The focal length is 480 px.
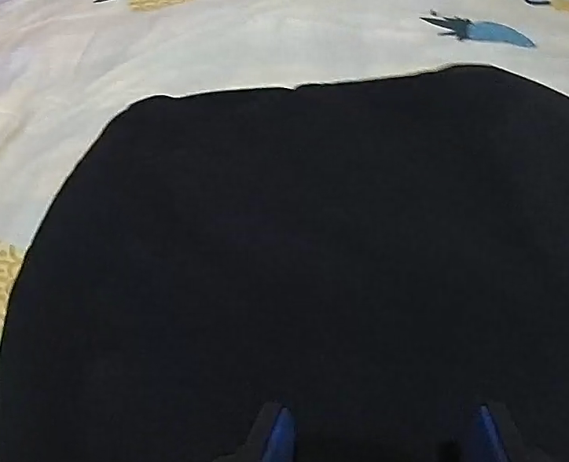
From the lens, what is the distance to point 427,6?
0.67 meters

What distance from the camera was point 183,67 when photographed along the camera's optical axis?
0.55 m

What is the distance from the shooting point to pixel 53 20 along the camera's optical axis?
27.18 inches

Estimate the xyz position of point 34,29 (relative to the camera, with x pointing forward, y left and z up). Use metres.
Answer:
(0.676, 0.423, 0.335)

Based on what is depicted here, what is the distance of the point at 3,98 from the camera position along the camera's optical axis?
540 millimetres

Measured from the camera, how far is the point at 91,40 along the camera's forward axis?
0.63 m

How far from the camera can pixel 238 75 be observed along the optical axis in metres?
0.53

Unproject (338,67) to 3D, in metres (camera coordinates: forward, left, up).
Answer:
(0.533, -0.055, 0.188)

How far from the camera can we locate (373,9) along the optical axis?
25.53 inches

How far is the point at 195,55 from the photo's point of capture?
56.5cm

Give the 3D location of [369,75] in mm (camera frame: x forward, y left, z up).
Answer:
(522, -90, 177)

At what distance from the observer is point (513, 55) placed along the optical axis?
57.3 cm
